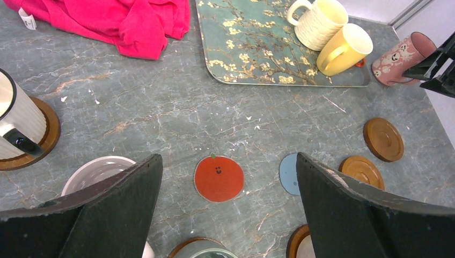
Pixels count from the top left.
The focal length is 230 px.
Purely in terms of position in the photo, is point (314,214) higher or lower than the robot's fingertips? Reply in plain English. Point (314,214) is lower in the photo.
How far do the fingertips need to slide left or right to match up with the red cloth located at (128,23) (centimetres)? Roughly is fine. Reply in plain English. In the left-right direction, the red cloth is displaced from the claw by 17 cm left.
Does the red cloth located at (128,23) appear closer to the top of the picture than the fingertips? Yes.
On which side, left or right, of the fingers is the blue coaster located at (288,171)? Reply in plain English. Relative to the gripper, the blue coaster is on the right.
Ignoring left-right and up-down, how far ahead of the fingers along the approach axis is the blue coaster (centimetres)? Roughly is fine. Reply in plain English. Moving straight along its axis, the tool tip reaches the level of the blue coaster after 14 cm.
